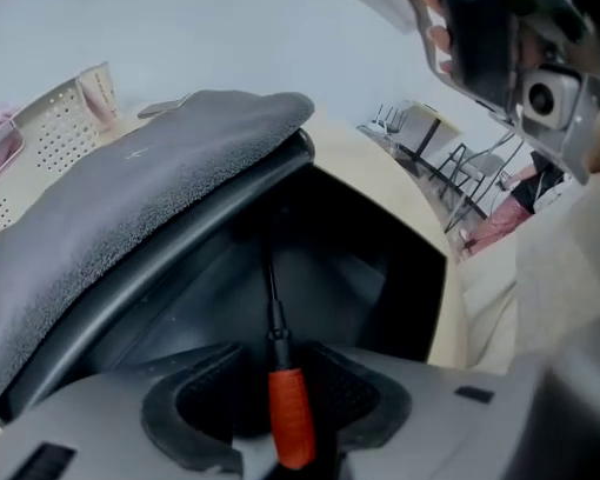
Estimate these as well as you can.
At what distance from the camera does the dim box located at 200,306 appear?
Options: 99 millimetres | 210 millimetres
99 millimetres
At what distance from the camera does the spot at 353,128 appear?
Options: 338 millimetres | 181 millimetres | 632 millimetres | 1180 millimetres
338 millimetres
At what distance from the camera does the spot at 247,182 appear?
Options: 218 millimetres | 132 millimetres | 80 millimetres
80 millimetres
At what distance from the camera does the spot at 195,287 appear?
Options: 322 millimetres | 183 millimetres | 104 millimetres | 59 millimetres
104 millimetres
At what distance from the camera does the spot at 141,119 appear?
Options: 274 millimetres | 174 millimetres
274 millimetres
